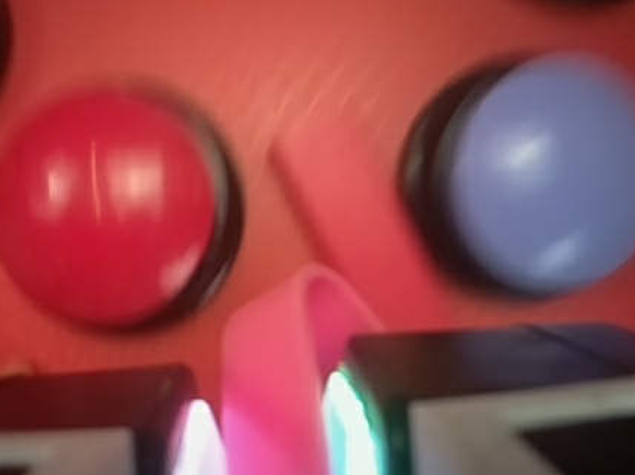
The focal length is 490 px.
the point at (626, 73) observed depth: 19.6 cm
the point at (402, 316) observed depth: 16.9 cm
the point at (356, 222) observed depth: 16.7 cm
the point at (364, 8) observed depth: 18.2 cm
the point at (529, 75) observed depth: 15.6 cm
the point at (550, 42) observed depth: 19.1 cm
